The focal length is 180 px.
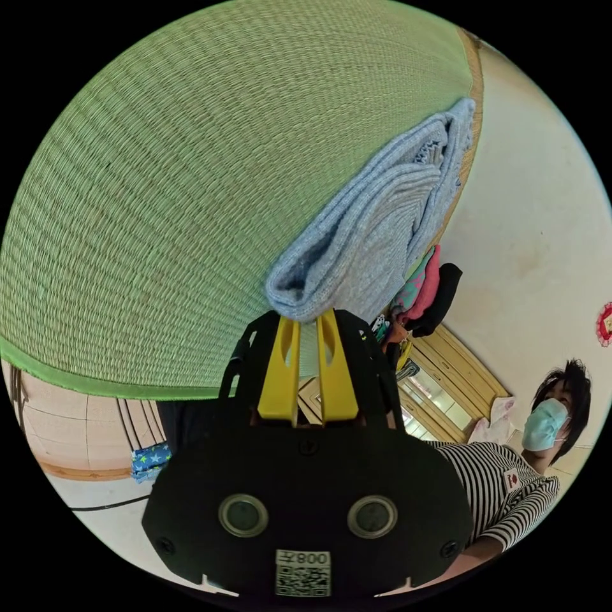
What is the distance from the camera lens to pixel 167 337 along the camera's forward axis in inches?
3.71

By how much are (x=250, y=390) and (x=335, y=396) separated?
36 mm

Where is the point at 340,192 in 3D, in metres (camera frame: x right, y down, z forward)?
(0.026, -0.098, 0.125)

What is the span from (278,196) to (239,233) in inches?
1.34

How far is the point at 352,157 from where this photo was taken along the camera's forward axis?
0.355ft

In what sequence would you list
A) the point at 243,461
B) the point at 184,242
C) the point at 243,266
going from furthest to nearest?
the point at 243,266 → the point at 184,242 → the point at 243,461

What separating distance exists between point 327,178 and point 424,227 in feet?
0.952

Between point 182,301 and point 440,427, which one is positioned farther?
point 440,427

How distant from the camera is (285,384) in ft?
0.242

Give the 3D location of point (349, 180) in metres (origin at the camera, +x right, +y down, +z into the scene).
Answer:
(0.035, -0.114, 0.125)

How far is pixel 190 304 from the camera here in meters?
0.097

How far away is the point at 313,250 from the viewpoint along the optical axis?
0.445 feet

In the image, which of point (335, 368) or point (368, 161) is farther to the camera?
point (368, 161)

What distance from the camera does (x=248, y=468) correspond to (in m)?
0.040

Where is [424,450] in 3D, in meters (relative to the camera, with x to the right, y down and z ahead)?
(0.040, 0.047, 0.043)

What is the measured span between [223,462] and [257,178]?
0.415 feet

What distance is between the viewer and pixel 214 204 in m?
0.073

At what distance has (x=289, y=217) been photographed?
0.113 meters

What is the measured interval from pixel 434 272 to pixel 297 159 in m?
0.928

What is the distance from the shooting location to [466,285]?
2.935 ft

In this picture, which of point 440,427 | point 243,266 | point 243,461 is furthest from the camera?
point 440,427

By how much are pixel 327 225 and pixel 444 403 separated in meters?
1.957
